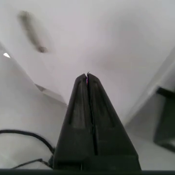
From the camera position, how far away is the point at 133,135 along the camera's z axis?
103.9 cm

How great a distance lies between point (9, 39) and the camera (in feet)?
1.837

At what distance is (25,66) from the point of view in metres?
0.749

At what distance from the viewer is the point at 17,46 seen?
0.586 meters

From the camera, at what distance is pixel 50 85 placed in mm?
822

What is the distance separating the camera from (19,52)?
0.623 metres

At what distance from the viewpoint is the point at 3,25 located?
0.491 m

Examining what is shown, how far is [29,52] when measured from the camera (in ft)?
1.904
